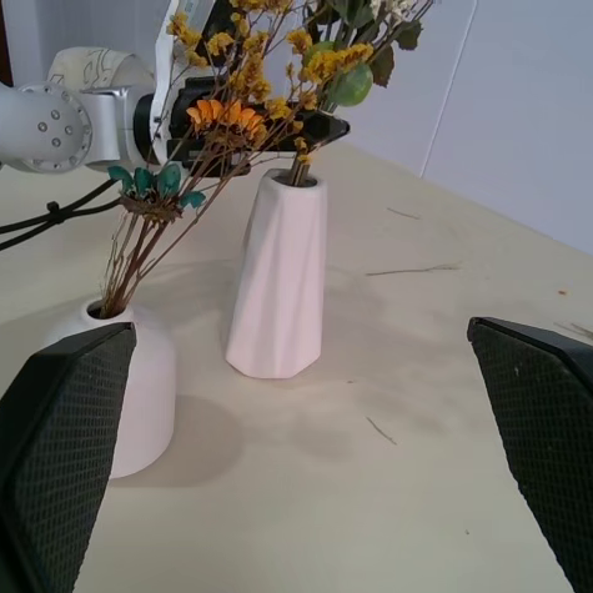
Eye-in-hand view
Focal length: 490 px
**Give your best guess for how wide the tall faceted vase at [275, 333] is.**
Approx. 58 mm.

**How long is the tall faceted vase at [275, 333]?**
Approx. 149 mm.

